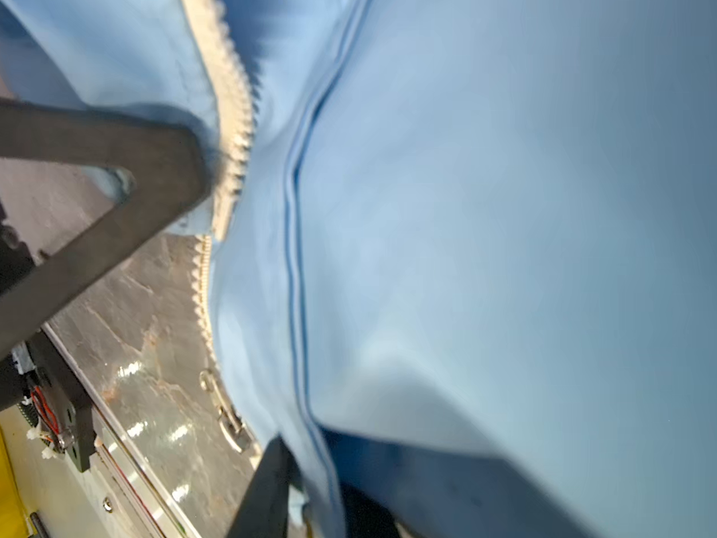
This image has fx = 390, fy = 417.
A straight line from the surface at [73, 289] to the surface at [83, 424] would be 20.9 cm long.
The camera is separated from the small metal slider near [227, 420] by 13.2 cm.
The vector from the surface at [393, 413] to the small metal slider near [227, 420] has a length of 7.1 cm.
The vector from the surface at [123, 240] to the surface at [166, 146] has a length of 2.3 cm.
The distance separating the surface at [173, 111] and the surface at [190, 103] is roughly 0.5 cm.
Relative to the camera, the surface at [393, 413] sits at a depth of 8.8 cm.
The image puts the surface at [166, 146] at a depth of 7.8 cm.
The surface at [83, 424] is at a depth of 23.3 cm.
